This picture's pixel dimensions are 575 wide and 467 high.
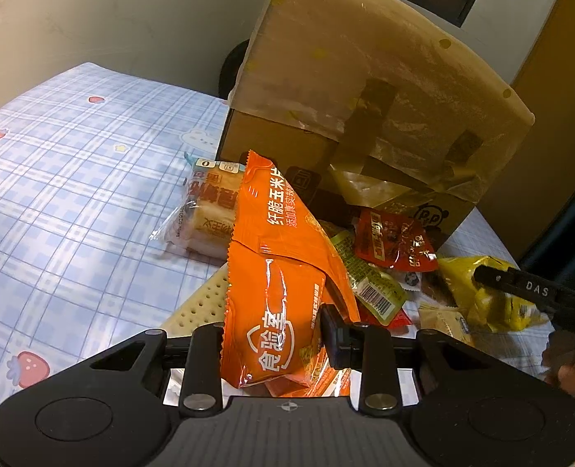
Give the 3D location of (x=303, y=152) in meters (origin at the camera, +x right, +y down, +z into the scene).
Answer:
(0.013, -0.067, 0.248)

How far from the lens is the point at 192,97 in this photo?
448 mm

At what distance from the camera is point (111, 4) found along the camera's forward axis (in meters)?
0.64

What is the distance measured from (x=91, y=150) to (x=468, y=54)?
0.35 m

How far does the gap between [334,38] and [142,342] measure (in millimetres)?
216

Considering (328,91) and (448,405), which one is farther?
(328,91)

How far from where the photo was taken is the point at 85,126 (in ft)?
0.94

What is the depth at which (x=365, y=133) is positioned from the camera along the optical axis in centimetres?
22.7

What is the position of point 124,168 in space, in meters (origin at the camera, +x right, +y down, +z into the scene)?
(-0.154, -0.062, 0.258)

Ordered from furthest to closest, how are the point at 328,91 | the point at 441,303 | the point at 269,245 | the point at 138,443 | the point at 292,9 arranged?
the point at 441,303, the point at 328,91, the point at 292,9, the point at 269,245, the point at 138,443

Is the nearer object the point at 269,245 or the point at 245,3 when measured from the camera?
the point at 269,245

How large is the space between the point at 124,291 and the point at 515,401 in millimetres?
195

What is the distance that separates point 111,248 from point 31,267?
0.06 m

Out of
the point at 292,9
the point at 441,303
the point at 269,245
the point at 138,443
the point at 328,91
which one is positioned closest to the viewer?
the point at 138,443

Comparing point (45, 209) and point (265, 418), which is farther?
point (45, 209)

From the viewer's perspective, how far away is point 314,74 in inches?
8.10

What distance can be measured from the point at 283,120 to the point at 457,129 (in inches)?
5.70

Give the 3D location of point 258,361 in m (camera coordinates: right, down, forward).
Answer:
(-0.010, 0.042, 0.096)

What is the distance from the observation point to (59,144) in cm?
24.4

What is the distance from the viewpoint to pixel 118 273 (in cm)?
17.7

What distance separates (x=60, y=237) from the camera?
0.18m

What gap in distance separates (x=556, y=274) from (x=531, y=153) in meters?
0.30

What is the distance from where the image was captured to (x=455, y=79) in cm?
18.7
